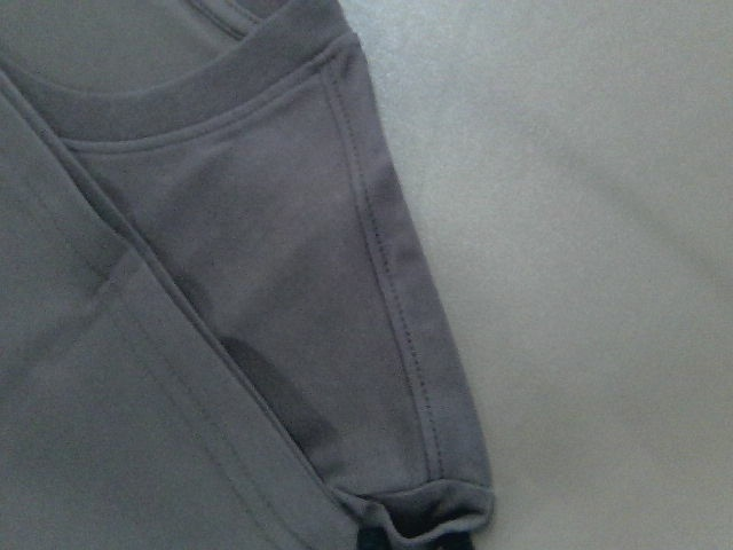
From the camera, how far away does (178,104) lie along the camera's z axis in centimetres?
16.9

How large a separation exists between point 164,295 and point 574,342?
12.3cm

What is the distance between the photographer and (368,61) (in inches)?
6.33

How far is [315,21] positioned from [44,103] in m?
0.095

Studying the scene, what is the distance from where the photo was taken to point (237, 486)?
0.522 ft

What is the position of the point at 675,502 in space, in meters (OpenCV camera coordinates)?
(0.082, 0.061, 0.141)

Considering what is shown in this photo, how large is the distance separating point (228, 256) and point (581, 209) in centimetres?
10.5

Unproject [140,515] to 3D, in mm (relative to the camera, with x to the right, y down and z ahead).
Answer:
(-71, 75, 164)

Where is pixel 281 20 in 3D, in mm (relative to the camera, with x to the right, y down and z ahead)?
(-27, -79, 165)

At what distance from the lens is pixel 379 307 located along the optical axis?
0.512 feet

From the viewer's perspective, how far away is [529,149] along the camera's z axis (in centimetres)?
15.2

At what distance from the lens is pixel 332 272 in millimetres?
159

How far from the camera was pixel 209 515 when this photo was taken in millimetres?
160

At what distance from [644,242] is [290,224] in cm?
10.1

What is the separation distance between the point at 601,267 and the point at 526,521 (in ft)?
0.241

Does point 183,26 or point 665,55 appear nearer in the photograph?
point 665,55

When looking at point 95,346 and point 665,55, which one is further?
point 95,346

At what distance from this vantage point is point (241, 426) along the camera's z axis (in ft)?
0.523

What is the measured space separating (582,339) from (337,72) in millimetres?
106

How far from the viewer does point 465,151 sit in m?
0.155
